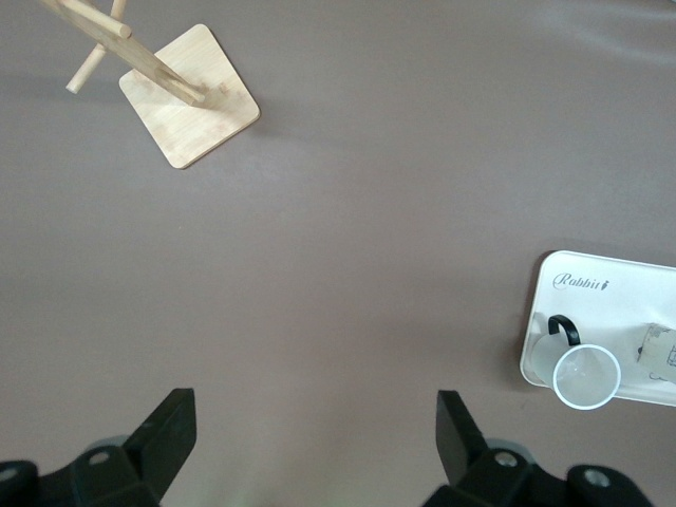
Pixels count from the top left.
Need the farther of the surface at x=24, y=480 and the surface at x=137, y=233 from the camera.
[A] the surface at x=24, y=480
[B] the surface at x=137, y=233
[B]
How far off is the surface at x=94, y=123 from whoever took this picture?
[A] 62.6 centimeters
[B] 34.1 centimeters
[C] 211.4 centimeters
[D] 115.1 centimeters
[A]
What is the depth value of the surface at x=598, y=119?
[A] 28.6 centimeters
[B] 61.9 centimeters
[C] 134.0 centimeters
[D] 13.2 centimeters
[B]
